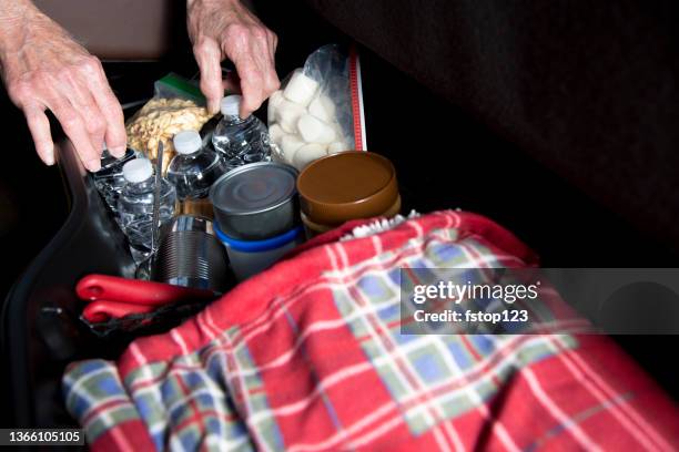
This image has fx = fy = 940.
Prompt: What's the camera's distance to the metal food can at 256,201 in inches?
Response: 36.8 inches

Prompt: Measure the plastic water bottle at 142,205 to the metal food can at 256,201, straight line. Answer in inches.
Response: 6.9 inches

Prompt: Which of the red plastic handle at 137,290 or the plastic water bottle at 142,205 is the shorter distance from the camera?
Response: the red plastic handle

Prompt: What distance separates the red plastic handle at 137,290 from the bag of marshmallows at 317,109 in inches?
Response: 13.3 inches

Prompt: Who is nearer to the camera, the bag of crackers at 166,117 or point 265,355?
Response: point 265,355

Prompt: In the actual world, the bag of crackers at 166,117 is how far from point 265,355 in inches?
Response: 16.6 inches

